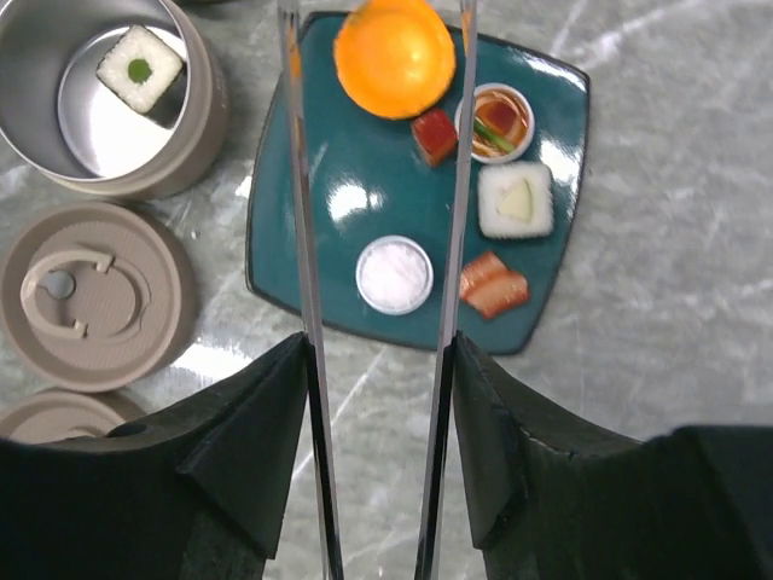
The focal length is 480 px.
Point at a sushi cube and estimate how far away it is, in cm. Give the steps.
Position in the image: (513, 190)
Edges: (513, 163), (517, 238)
Size in pixels = √((517 − 513)² + (238 − 163)²) = 75 px
Actual size ≈ 4.1 cm
Depth = focal length × actual size / size in pixels = 480 × 4.1 / 75 = 26.2 cm
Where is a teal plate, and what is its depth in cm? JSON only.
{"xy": [375, 190], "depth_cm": 28.2}
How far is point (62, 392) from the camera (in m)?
0.287
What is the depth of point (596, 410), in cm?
29.8
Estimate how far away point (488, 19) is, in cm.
29.2
